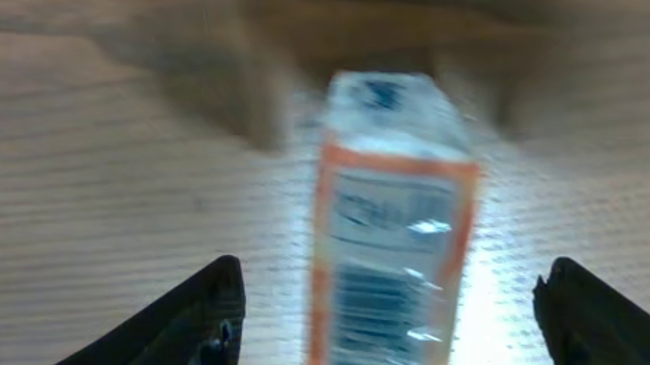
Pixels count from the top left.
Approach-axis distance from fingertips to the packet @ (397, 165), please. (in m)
0.009 m

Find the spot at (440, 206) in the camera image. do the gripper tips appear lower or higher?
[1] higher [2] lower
[2]

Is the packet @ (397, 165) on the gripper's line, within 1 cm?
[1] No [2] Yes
[1]

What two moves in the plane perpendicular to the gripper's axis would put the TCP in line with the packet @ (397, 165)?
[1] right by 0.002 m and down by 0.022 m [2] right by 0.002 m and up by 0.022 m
[2]

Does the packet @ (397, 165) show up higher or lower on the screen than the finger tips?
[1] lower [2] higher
[2]

